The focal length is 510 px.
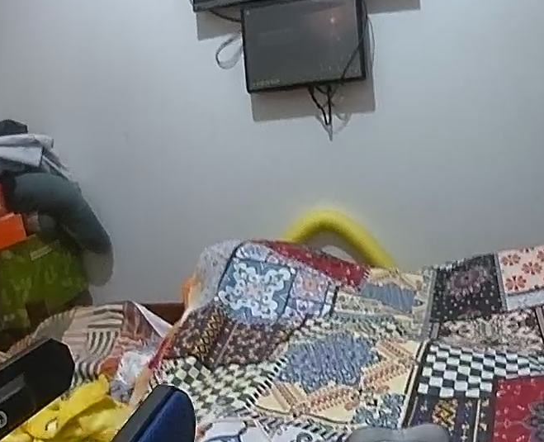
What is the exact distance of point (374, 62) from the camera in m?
1.562

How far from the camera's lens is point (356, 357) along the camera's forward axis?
60.9cm

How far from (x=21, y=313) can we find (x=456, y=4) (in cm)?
170.8

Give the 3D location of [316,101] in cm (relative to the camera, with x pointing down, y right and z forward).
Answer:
(-39.3, 13.6, 165.0)

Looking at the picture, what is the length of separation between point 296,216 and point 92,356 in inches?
33.93

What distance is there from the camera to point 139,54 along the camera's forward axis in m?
1.789

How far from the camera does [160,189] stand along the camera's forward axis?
1889 millimetres

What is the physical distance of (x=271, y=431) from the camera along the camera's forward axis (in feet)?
1.666

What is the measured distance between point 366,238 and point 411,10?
771 millimetres

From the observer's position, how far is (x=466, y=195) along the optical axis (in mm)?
1582

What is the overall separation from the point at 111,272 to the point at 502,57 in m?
1.672

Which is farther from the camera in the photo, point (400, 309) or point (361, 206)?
point (361, 206)

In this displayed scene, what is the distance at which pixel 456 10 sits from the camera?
1.445 meters

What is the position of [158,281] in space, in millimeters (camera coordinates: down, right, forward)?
(230, -457, 1995)

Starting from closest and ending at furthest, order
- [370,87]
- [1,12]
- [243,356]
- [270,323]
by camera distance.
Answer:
1. [243,356]
2. [270,323]
3. [370,87]
4. [1,12]

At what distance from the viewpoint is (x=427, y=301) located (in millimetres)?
949

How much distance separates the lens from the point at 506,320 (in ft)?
2.592

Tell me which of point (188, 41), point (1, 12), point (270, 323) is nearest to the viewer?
point (270, 323)

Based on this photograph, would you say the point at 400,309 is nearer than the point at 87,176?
Yes

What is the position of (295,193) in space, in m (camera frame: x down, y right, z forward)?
(-0.092, 0.078, 1.747)

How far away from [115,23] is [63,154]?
55.4 cm

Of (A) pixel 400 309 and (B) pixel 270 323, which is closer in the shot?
(B) pixel 270 323

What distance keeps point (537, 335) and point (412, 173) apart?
97.4cm
